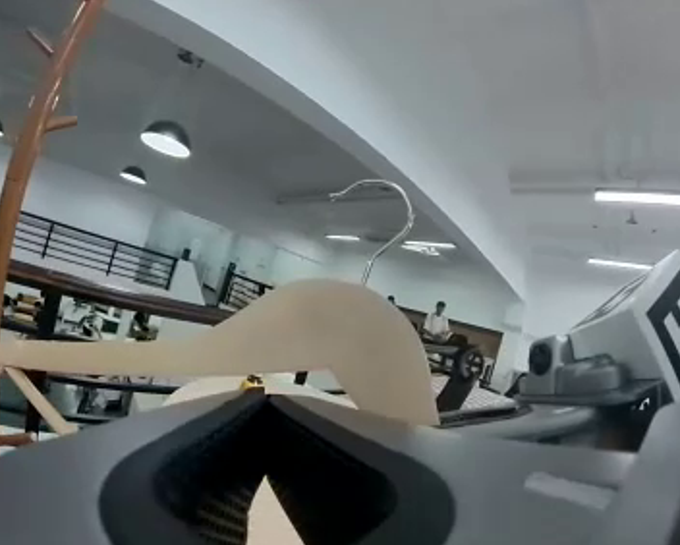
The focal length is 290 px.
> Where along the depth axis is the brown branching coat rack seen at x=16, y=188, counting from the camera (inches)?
8.9
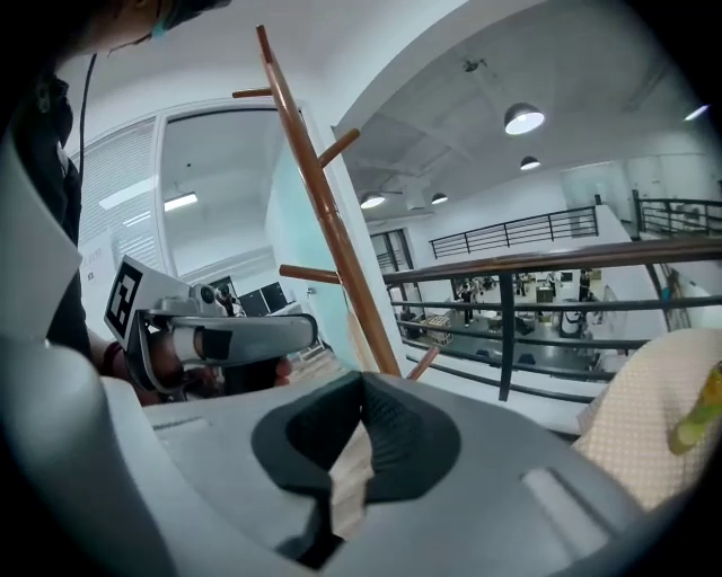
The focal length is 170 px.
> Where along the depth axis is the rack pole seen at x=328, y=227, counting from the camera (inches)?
8.6
